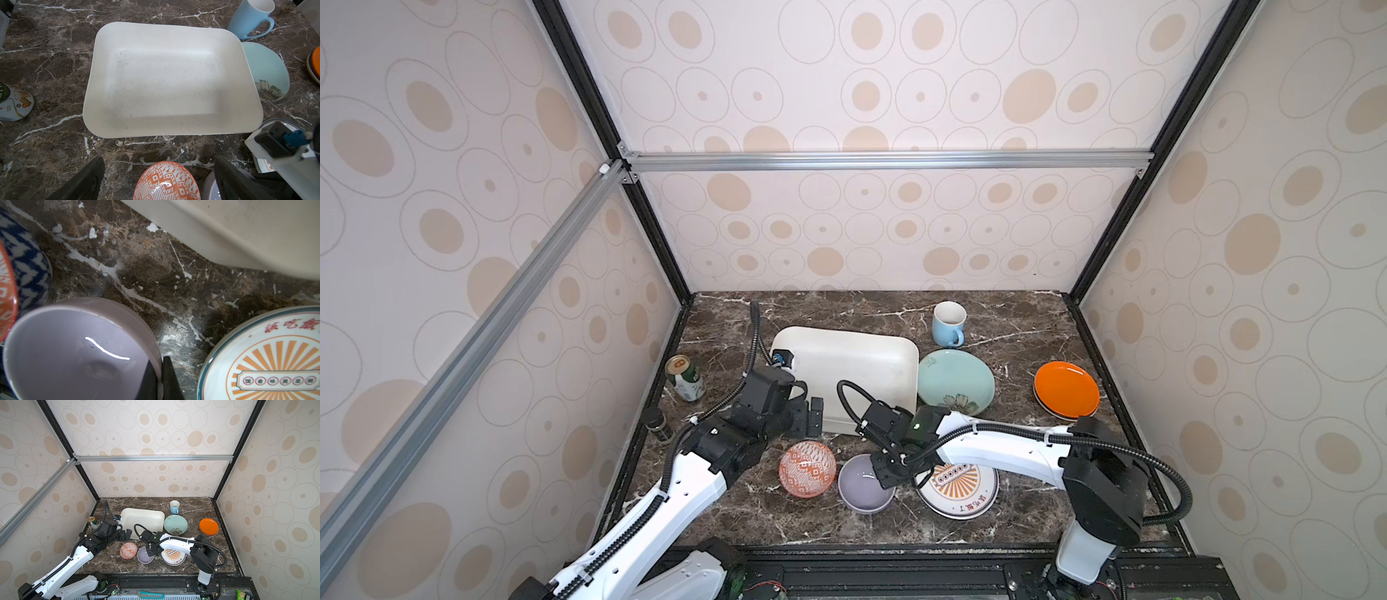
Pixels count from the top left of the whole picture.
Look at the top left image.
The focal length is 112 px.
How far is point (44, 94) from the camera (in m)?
0.281
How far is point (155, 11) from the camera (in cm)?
40.9
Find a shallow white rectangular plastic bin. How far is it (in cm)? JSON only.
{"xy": [173, 78], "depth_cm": 32.6}
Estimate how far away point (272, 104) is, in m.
0.335
